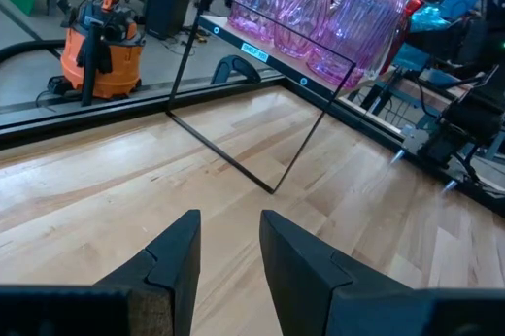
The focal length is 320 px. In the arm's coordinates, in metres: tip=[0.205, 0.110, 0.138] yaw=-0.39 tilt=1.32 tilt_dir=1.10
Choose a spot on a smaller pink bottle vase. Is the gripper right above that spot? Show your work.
Smaller pink bottle vase: pixel (304, 19)
Where the gripper would land: below the image
Error right in the image ≈ 0.091 m
Error up in the image ≈ 0.311 m
Image right, in the arm's axes = (cos(yaw), sin(yaw)) = (cos(-0.39), sin(-0.39)) = (0.925, -0.380)
Image up, in the arm's axes = (-sin(yaw), cos(yaw)) = (0.380, 0.925)
Move = error right · image right + error up · image up = 0.091 · (0.925, -0.380) + 0.311 · (0.380, 0.925) = (0.202, 0.253) m
Goal = tip + move = (0.205, 0.110) + (0.202, 0.253) = (0.407, 0.363) m
Distance to move = √(0.202² + 0.253²) = 0.324 m
Lined up (within 0.02 m)? 0.324 ≥ 0.02, so no
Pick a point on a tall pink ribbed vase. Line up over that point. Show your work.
Tall pink ribbed vase: pixel (355, 31)
Where the gripper would land: below the image
Error right in the image ≈ 0.136 m
Error up in the image ≈ 0.274 m
Image right, in the arm's axes = (cos(yaw), sin(yaw)) = (cos(-0.39), sin(-0.39)) = (0.925, -0.380)
Image up, in the arm's axes = (-sin(yaw), cos(yaw)) = (0.380, 0.925)
Move = error right · image right + error up · image up = 0.136 · (0.925, -0.380) + 0.274 · (0.380, 0.925) = (0.230, 0.202) m
Goal = tip + move = (0.205, 0.110) + (0.230, 0.202) = (0.435, 0.312) m
Distance to move = √(0.230² + 0.202²) = 0.306 m
Lined up to begin with (within 0.02 m)? 0.306 ≥ 0.02, so no
